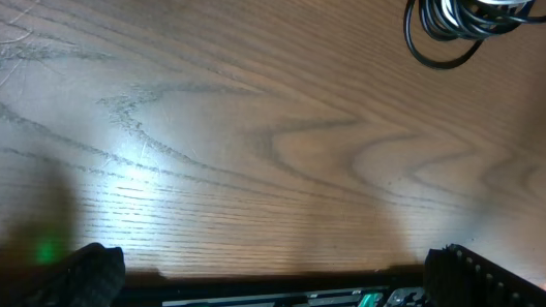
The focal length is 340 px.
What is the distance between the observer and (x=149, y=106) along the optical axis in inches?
9.23

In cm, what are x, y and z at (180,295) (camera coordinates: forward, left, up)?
(32.1, 8.7, -13.4)

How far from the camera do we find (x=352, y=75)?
0.28m

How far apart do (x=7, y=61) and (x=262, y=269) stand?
0.29 m

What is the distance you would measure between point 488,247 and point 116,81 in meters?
0.61

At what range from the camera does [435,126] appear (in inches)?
14.07

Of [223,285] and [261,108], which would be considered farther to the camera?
[223,285]

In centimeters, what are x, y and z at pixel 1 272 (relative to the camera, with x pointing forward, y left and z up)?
(25.6, 20.5, -9.0)

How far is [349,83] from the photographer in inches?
11.31

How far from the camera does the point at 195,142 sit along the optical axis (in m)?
0.26

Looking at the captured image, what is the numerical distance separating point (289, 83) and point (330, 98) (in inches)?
1.72

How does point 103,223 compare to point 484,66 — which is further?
point 484,66

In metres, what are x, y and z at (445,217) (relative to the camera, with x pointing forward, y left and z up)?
(0.457, -0.236, -0.088)

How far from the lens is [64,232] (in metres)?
0.26

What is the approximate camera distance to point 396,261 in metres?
0.47

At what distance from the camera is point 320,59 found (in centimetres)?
26.5

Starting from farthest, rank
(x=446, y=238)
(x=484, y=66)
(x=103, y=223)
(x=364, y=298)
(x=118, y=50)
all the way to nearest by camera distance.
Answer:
(x=446, y=238) → (x=364, y=298) → (x=484, y=66) → (x=103, y=223) → (x=118, y=50)

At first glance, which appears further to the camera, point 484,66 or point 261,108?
point 484,66

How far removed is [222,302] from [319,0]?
0.955ft

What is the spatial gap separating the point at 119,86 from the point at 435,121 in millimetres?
305

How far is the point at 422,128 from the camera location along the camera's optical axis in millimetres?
351

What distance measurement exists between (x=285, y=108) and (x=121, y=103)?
12.4cm

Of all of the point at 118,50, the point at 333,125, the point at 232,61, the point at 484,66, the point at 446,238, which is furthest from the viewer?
the point at 446,238
